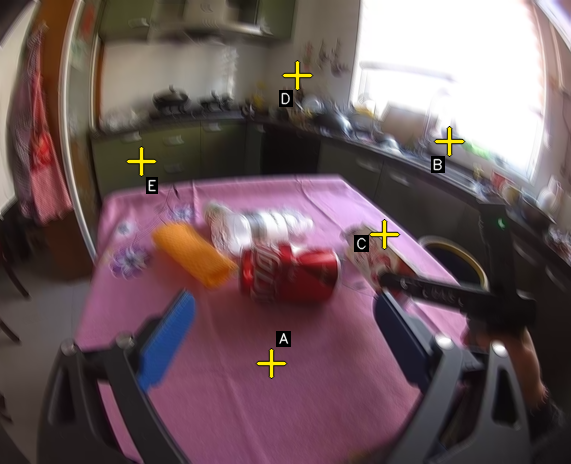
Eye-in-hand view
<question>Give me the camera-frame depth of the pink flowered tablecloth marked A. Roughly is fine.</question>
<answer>0.20 meters.</answer>
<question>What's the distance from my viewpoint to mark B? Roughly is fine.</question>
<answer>1.01 meters.</answer>
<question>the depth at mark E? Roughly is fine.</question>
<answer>1.36 meters.</answer>
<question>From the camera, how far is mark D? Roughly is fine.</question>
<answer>1.76 meters.</answer>
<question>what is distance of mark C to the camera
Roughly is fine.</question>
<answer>0.44 meters.</answer>
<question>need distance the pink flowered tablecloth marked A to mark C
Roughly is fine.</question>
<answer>0.35 meters.</answer>
